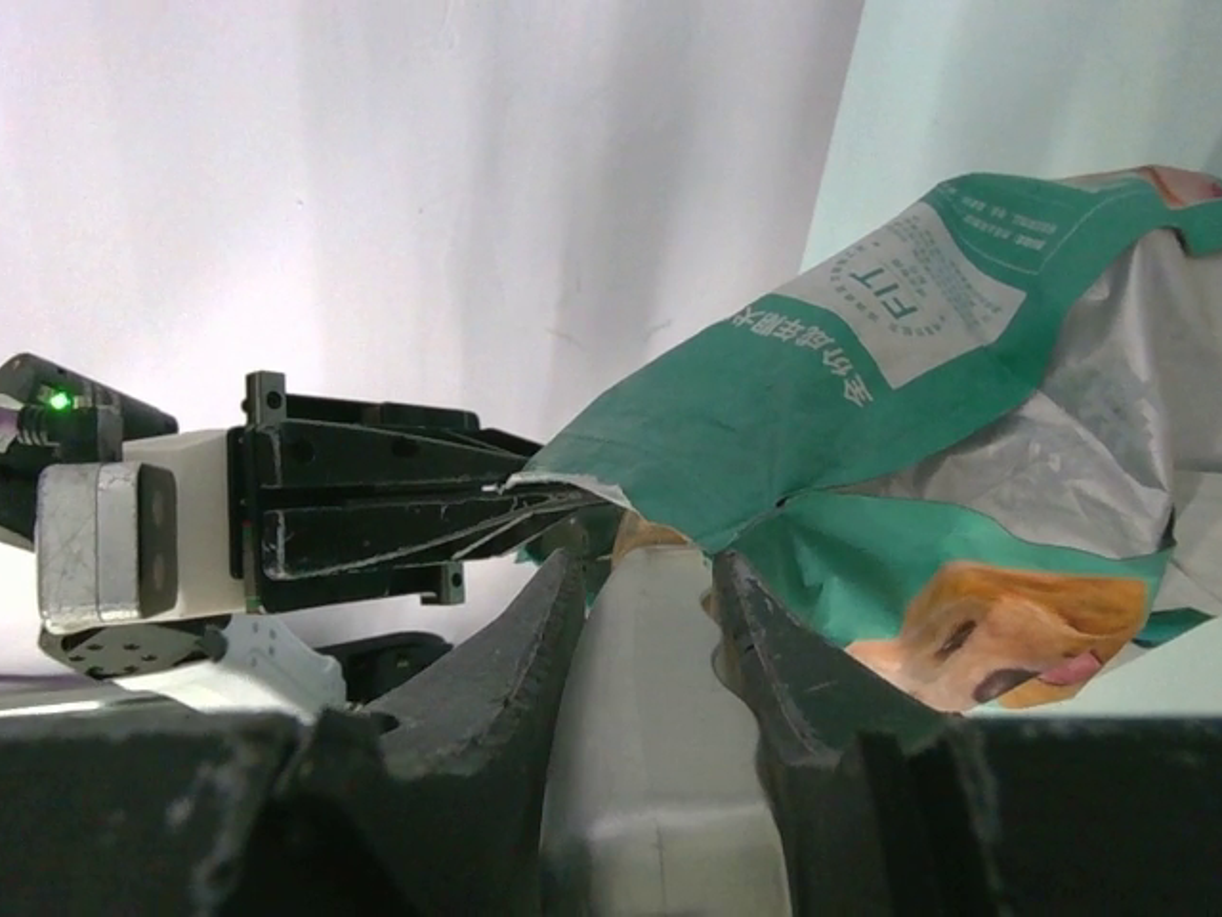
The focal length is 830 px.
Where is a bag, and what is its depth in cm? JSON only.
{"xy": [1083, 411], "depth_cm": 23.3}
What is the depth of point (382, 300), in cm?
73.8
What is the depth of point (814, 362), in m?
0.228
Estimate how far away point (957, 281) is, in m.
0.264
